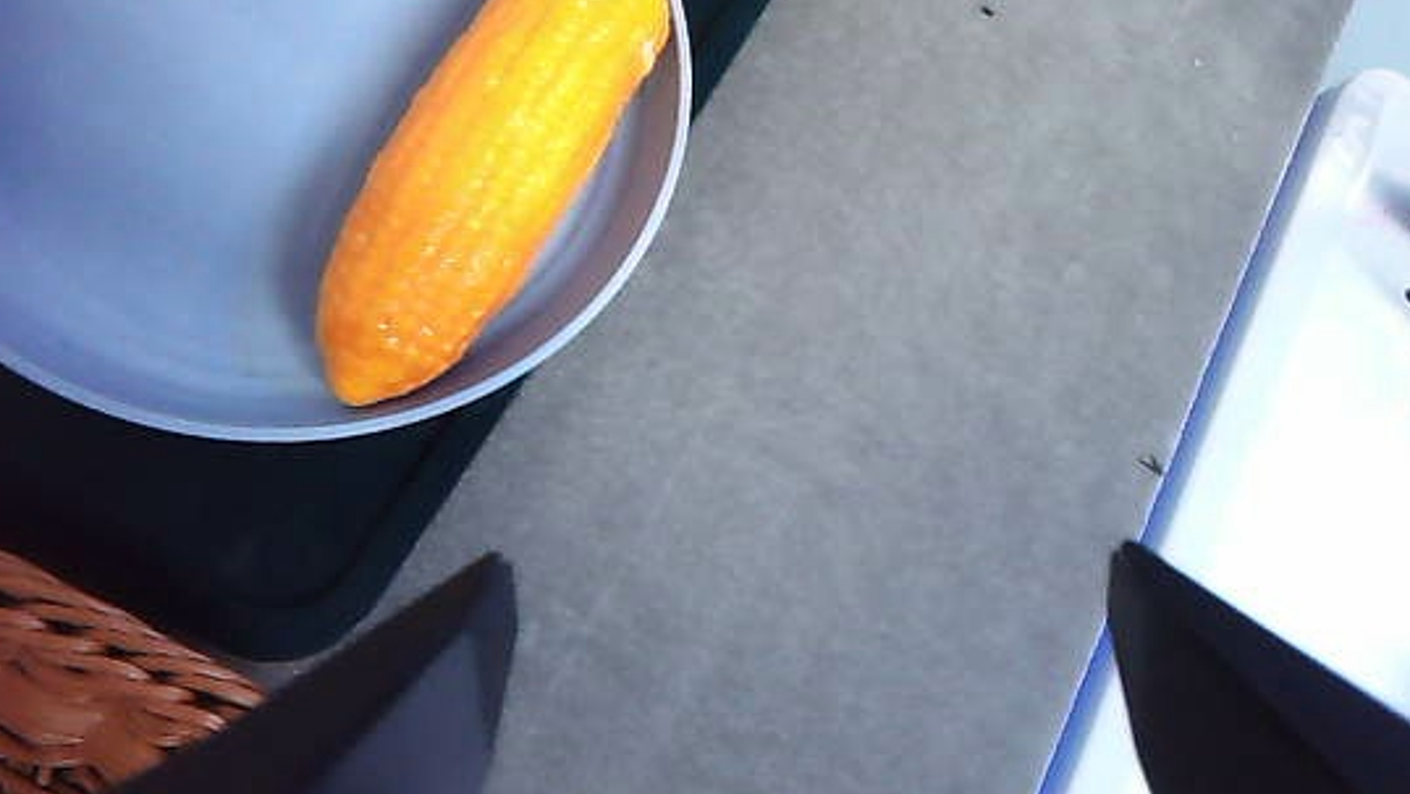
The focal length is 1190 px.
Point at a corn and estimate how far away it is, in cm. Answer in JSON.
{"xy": [496, 161], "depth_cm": 29.3}
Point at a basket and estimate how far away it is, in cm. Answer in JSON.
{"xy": [64, 690], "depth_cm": 24.1}
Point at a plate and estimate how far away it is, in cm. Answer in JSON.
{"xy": [171, 9], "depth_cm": 31.4}
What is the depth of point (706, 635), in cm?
33.4
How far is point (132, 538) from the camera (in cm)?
28.7
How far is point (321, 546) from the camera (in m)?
0.301
